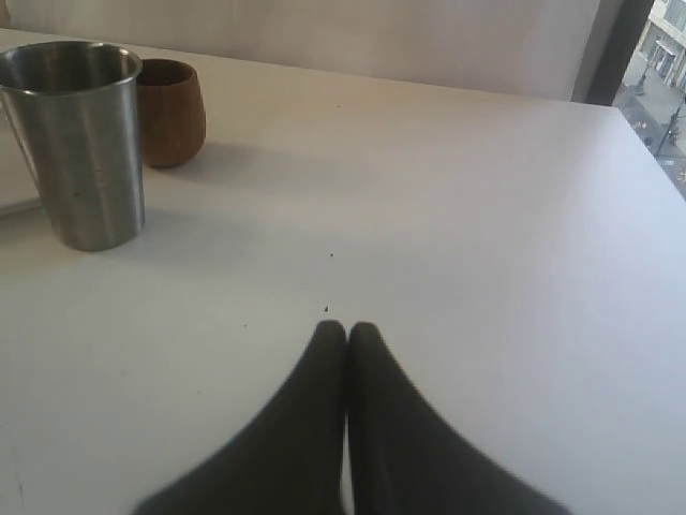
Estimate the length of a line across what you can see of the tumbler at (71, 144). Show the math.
Physical span ≈ 13.5 cm
Edge pixels: (69, 41), (74, 248)
Span in pixels = sqrt((74 - 69)^2 + (248 - 41)^2) = 207 px
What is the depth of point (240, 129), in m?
0.536
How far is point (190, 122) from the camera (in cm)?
43.9
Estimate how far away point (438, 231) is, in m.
0.419
